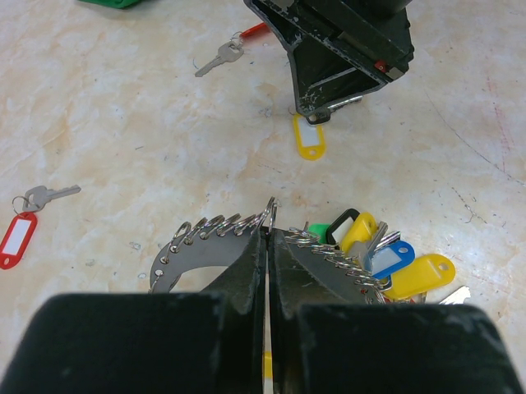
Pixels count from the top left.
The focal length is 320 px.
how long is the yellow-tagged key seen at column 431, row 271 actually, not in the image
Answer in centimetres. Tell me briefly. I'd say 4.2cm.
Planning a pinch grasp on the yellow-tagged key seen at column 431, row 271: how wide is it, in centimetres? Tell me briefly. I'd estimate 1.9cm.
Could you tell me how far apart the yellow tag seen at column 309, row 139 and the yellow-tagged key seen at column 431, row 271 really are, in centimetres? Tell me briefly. Straight line: 13.2cm.
